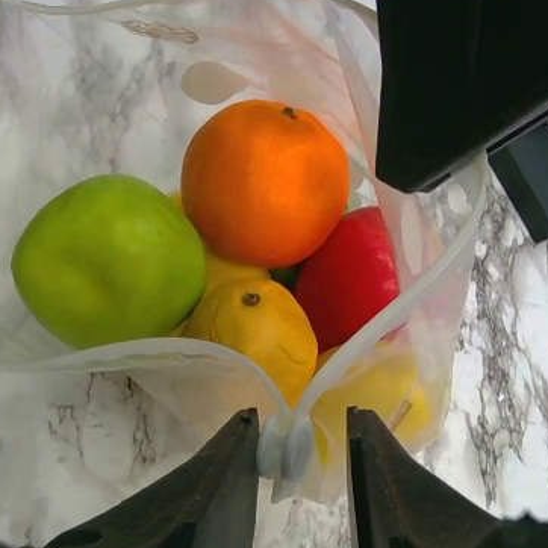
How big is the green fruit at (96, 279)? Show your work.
True span: about 6.9 cm
Opposite edges: (47, 329), (173, 202)
Span in the image = sqrt((173 - 47)^2 + (329 - 202)^2) = 179 px
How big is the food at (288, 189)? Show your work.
True span: about 7.2 cm
Opposite edges: (183, 163), (346, 204)
Span in the image = sqrt((346 - 183)^2 + (204 - 163)^2) = 168 px
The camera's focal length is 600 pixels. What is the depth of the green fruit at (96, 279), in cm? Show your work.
Distance from the camera = focal length * true span / span in the image = 600 * 6.9 / 179 = 23.1 cm
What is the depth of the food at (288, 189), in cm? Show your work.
Distance from the camera = focal length * true span / span in the image = 600 * 7.2 / 168 = 25.7 cm
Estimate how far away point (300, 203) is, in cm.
24.7
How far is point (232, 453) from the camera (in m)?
0.111
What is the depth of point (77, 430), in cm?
30.5
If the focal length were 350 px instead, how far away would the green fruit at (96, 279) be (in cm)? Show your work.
Distance from the camera = focal length * true span / span in the image = 350 * 6.9 / 179 = 13.5 cm
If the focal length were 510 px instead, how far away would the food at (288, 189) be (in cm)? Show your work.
Distance from the camera = focal length * true span / span in the image = 510 * 7.2 / 168 = 21.9 cm
